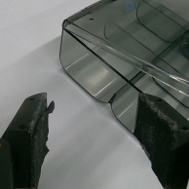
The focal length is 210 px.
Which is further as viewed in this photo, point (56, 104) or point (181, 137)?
point (56, 104)

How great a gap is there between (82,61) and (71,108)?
1.53 inches

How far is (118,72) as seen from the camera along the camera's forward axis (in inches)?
5.72

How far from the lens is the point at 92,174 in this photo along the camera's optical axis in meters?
0.150

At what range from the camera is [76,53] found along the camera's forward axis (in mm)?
163

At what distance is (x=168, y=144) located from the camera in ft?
0.252

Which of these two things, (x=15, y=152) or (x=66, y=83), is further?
(x=66, y=83)

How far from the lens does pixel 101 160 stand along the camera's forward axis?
6.17 inches

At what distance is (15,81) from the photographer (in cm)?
17.3

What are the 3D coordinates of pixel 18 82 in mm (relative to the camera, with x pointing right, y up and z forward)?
(-64, 10, 174)

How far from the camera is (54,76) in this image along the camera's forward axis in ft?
0.611

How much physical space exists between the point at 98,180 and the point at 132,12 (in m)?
0.184

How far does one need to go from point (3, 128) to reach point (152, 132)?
110mm

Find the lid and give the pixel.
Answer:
(179, 38)

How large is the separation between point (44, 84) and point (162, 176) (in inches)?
4.95

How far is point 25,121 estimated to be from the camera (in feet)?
0.248

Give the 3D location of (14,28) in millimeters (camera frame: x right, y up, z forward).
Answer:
(-81, 66, 205)
